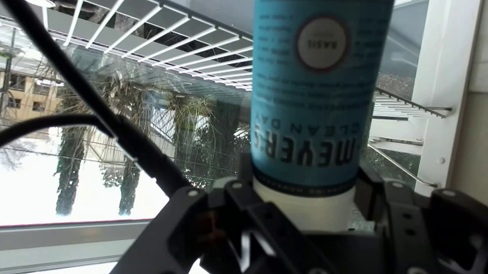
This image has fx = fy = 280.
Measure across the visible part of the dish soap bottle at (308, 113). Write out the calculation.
Real span ~ 5.3 cm
Edge pixels: (251, 112), (370, 116)
Span in the image = sqrt((370 - 251)**2 + (116 - 112)**2) = 119 px
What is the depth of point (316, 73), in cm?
10.6
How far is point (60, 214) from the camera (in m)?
0.480
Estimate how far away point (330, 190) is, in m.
0.125
